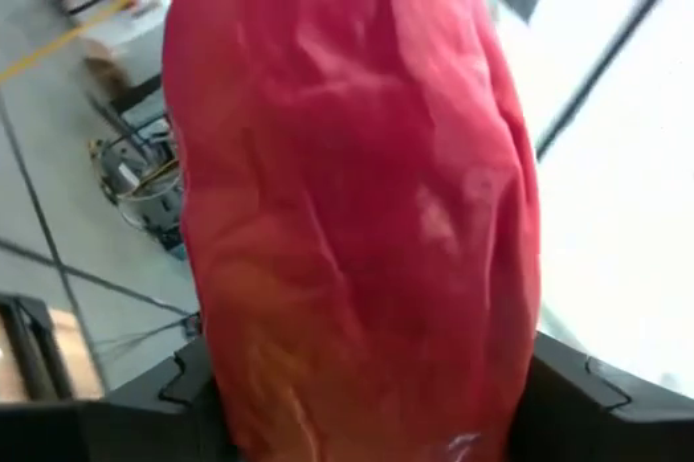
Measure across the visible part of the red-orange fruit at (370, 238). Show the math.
Actual size ≈ 5.6 cm
Opposite edges: (184, 238), (539, 238)
Apparent size = 539 − 184 = 355 px
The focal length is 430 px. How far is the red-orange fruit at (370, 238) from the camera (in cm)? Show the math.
Depth = focal length × actual size ÷ apparent size = 430 × 5.6 ÷ 355 = 6.8 cm
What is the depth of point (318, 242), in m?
0.06
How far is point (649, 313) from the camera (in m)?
3.08
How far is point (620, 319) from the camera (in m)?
3.27
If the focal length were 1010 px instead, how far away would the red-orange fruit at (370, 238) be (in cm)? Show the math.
Depth = focal length × actual size ÷ apparent size = 1010 × 5.6 ÷ 355 = 15.9 cm
